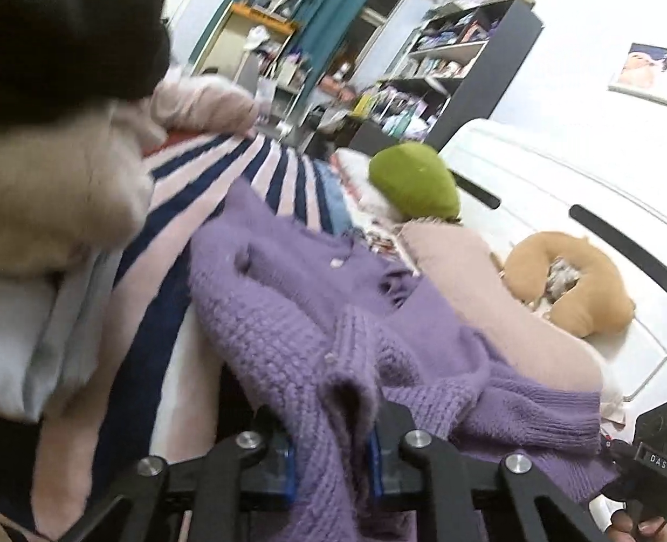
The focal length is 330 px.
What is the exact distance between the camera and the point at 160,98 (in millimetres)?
643

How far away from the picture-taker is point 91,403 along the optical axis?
150 millimetres

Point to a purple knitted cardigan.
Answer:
(312, 324)

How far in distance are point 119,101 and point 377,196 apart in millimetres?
998

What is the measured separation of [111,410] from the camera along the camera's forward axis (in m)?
0.155

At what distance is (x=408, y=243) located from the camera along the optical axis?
851 mm

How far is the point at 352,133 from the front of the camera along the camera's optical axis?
5.328 feet

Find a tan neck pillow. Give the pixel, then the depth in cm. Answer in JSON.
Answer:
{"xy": [572, 287], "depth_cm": 68.5}

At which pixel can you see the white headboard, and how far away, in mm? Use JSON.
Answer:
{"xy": [604, 206], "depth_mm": 733}

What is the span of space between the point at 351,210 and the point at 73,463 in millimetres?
892

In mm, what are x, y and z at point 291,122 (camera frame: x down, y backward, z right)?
(-1344, -2764, -376)

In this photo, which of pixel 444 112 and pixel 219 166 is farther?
pixel 444 112

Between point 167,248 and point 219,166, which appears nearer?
point 167,248

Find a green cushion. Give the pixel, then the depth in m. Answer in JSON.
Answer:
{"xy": [412, 180], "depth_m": 1.003}

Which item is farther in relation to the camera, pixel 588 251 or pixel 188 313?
pixel 588 251

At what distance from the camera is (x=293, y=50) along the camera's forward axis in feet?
8.057

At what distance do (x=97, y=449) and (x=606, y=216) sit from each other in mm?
1141

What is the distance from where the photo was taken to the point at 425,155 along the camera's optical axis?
104.5 centimetres

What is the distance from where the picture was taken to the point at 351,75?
280.8 centimetres

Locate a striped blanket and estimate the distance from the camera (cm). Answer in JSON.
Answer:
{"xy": [144, 313], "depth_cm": 23.7}

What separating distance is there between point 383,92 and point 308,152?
792 mm

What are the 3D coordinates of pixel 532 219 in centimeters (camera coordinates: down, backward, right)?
(-18.2, -96.4, 67.0)
